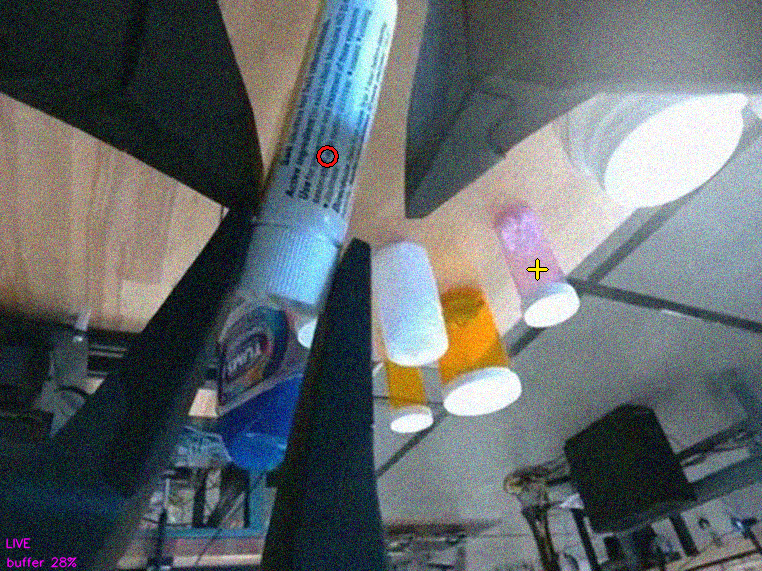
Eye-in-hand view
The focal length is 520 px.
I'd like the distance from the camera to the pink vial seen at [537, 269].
Approx. 249 millimeters.
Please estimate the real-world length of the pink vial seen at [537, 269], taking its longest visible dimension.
Approx. 65 millimeters.
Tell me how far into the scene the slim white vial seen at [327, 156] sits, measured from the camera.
Approx. 101 millimeters.
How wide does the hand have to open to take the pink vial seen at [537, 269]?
Approx. 23 millimeters.
